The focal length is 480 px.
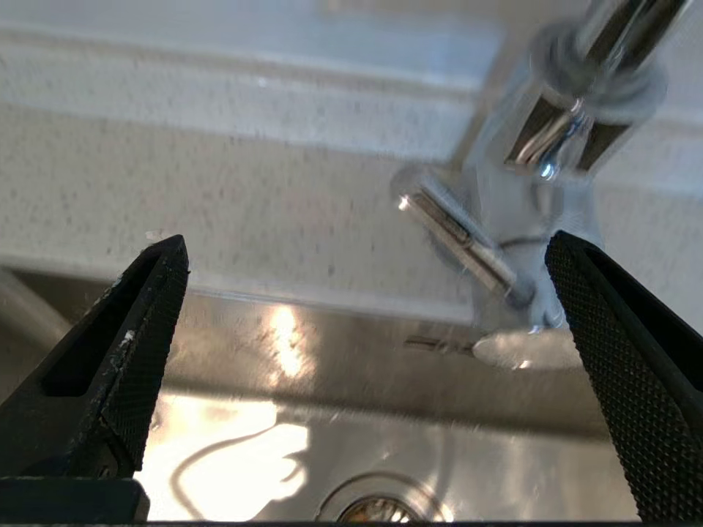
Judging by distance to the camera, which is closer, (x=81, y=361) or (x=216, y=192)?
(x=81, y=361)

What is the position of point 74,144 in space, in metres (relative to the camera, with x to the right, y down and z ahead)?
(-0.155, -0.066, 0.258)

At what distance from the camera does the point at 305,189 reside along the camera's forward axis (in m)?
0.262

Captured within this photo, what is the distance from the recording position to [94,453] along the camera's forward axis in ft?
0.225

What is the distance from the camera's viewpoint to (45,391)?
0.073 m

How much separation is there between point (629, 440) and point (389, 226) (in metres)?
0.178

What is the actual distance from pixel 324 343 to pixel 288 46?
159 millimetres

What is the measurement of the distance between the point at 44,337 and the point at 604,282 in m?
0.324

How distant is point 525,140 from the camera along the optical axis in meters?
0.168

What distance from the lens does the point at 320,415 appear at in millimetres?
401

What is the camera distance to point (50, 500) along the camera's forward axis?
0.054m

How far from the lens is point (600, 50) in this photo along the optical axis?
14.9 cm

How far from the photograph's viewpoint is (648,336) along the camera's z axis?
0.087 metres

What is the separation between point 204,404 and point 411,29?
317mm

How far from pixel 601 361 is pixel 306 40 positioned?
192 mm

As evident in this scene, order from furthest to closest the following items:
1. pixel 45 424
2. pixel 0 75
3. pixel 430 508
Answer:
1. pixel 430 508
2. pixel 0 75
3. pixel 45 424

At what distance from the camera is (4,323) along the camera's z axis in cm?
26.2

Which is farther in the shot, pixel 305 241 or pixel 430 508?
pixel 430 508

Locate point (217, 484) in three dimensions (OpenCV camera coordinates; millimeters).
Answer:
(-107, 176, 369)

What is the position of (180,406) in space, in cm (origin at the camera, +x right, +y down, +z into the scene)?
(-14.2, 11.9, 38.6)

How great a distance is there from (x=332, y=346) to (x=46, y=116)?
0.693 ft

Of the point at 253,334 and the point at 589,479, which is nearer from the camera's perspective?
the point at 253,334

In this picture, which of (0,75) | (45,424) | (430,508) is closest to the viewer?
(45,424)
